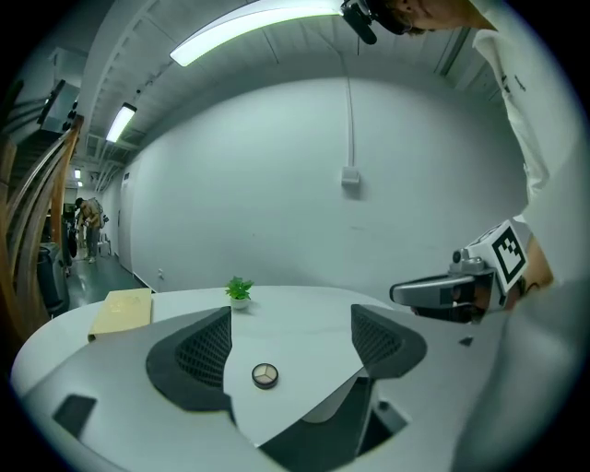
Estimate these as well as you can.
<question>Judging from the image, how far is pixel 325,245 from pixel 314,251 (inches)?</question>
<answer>2.6</answer>
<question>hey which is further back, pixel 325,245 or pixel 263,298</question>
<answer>pixel 325,245</answer>
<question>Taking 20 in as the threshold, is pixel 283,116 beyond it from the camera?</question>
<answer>yes</answer>
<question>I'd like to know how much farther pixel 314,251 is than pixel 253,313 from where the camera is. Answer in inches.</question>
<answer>12.9</answer>
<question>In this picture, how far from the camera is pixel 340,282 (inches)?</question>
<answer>28.1</answer>
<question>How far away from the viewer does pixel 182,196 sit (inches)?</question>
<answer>41.2</answer>
